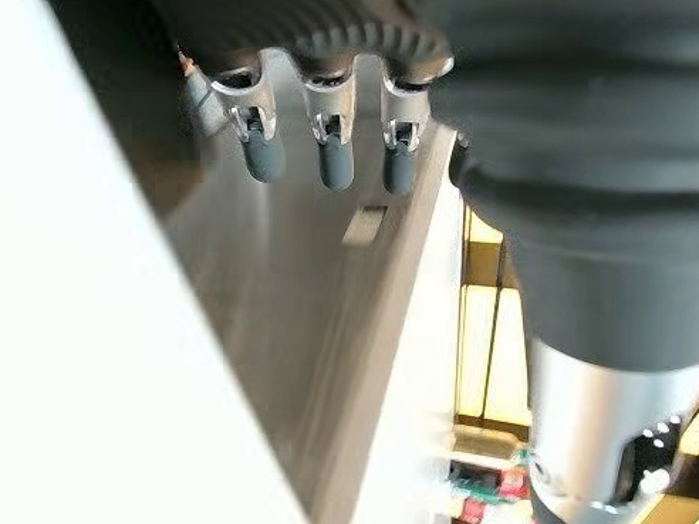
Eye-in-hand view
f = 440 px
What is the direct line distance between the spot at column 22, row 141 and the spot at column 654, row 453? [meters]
Around 0.110 m.
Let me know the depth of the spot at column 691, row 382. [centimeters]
Around 6.6 cm.
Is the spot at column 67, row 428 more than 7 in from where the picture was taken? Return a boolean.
False
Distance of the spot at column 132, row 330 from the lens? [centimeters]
Around 8.6 cm.
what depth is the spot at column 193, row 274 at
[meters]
Around 0.123 m.
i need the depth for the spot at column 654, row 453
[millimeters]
Around 73 mm.
